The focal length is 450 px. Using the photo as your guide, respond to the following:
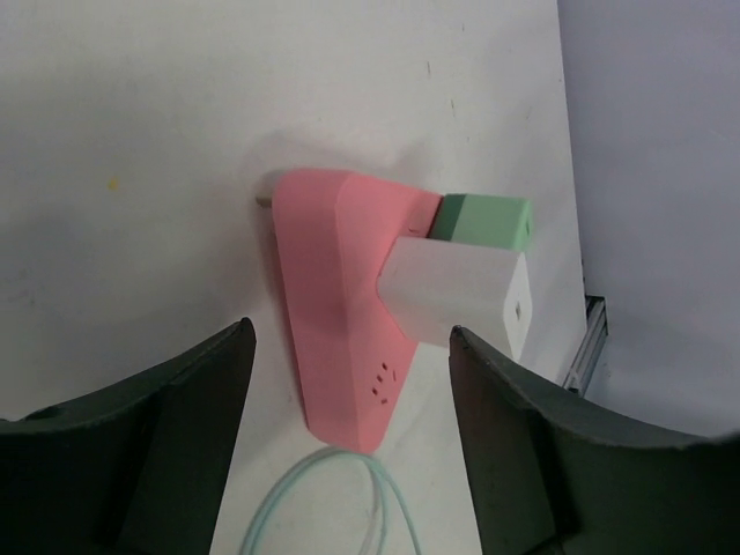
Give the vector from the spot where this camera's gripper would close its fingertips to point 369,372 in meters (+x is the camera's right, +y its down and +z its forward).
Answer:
(0.006, 0.024, 0.053)

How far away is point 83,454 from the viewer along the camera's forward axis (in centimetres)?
6.2

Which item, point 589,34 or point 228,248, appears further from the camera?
point 589,34

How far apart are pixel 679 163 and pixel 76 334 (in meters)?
0.649

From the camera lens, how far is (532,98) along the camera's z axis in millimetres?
431

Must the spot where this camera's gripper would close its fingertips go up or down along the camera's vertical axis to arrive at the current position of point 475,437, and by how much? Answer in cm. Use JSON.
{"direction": "down", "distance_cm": 2.1}

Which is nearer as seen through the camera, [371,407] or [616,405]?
[371,407]

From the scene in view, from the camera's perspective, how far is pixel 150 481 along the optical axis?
81 millimetres

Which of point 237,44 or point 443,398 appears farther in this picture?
point 443,398

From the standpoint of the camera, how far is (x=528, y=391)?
90 millimetres

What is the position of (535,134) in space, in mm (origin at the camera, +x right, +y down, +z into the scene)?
(165, -143, 443)

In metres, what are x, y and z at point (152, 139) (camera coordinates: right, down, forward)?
(-0.076, -0.049, 0.157)

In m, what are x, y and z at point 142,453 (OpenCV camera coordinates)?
(-0.039, 0.030, 0.078)

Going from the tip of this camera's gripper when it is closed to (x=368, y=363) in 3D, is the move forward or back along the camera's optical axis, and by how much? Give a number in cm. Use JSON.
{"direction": "forward", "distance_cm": 5.1}

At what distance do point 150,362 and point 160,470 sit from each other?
8.7cm

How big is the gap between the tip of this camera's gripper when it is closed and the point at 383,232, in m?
0.057

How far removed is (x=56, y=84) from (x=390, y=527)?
0.285 m

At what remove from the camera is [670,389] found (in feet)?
2.346

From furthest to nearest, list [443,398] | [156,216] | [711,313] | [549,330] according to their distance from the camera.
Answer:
[711,313], [549,330], [443,398], [156,216]

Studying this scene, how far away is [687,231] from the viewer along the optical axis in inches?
23.07

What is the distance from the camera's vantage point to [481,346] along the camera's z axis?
0.397 ft

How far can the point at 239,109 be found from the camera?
18.3 centimetres

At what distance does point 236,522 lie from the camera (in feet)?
0.637

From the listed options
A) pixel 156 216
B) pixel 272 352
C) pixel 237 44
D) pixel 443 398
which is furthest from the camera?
pixel 443 398

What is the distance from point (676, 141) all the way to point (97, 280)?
632 millimetres

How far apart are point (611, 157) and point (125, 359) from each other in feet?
2.055

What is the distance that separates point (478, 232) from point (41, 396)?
0.183 meters
